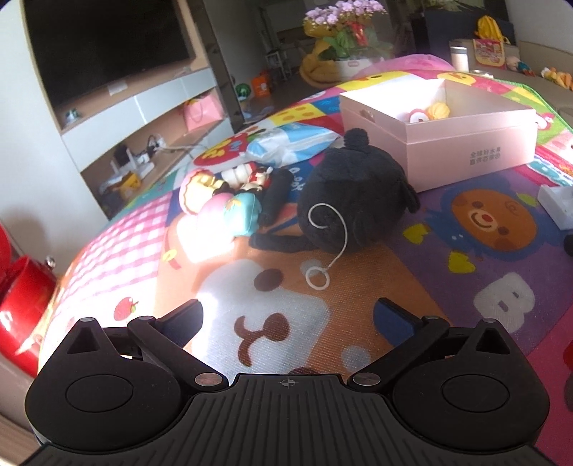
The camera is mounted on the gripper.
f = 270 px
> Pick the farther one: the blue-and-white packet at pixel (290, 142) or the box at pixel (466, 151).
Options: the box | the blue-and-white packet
the blue-and-white packet
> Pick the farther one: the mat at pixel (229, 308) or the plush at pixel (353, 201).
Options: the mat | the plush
the mat
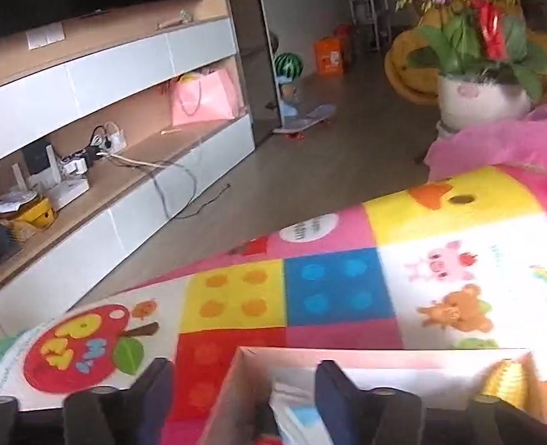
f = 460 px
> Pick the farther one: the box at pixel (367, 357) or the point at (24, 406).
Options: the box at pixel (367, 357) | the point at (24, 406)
the point at (24, 406)
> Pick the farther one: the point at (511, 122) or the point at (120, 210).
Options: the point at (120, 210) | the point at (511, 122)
the point at (120, 210)
